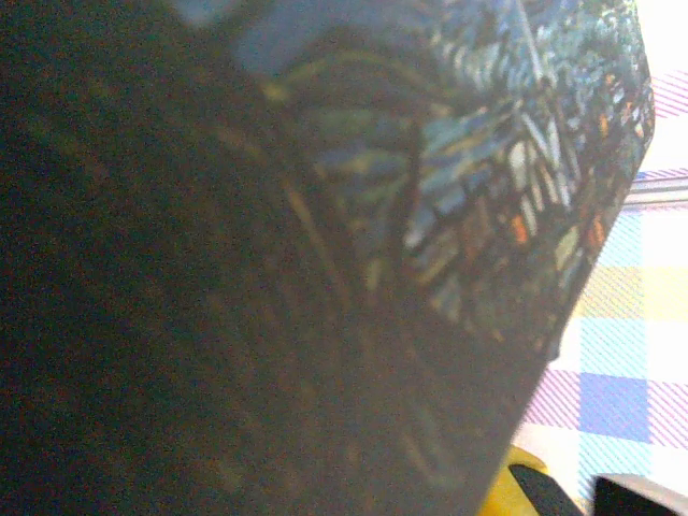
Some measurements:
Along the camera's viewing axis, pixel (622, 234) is 0.69 metres out.
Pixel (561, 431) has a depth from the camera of 0.64 metres.
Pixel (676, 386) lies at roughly 0.59 metres from the camera.
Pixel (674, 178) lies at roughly 0.65 metres from the camera.
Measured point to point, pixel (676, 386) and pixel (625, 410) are 0.07 metres apart.
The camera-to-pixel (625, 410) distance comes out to 0.61 metres.
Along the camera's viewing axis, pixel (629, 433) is 0.60 metres out.
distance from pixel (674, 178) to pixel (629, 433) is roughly 0.40 metres
